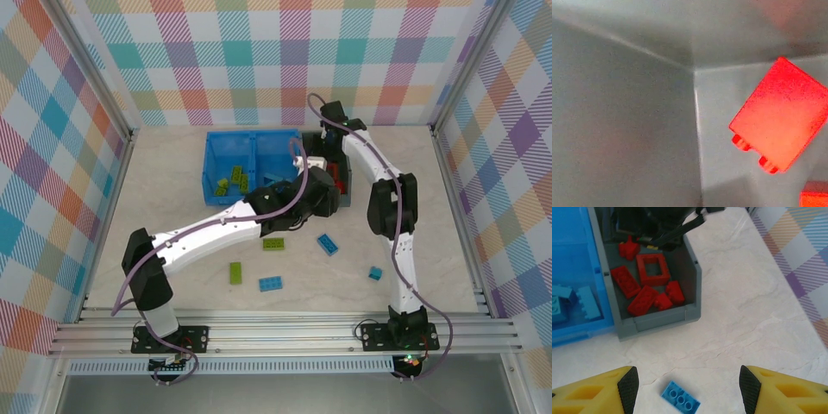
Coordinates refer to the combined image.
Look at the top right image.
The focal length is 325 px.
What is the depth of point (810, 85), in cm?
13.1
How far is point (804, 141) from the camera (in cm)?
13.3
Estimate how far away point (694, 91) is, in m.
0.180
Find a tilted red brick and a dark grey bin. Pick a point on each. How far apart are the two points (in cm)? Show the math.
Tilted red brick: at (783, 115), depth ≈ 13.5 cm
Dark grey bin: at (599, 144), depth ≈ 10.3 cm
Gap across the image ≈ 6.5 cm
Depth gap = 13.5 - 10.3 = 3.2 cm
Straight-line distance = √(gap across the image² + depth gap²) = √(6.5² + 3.2²) = 7.2 cm
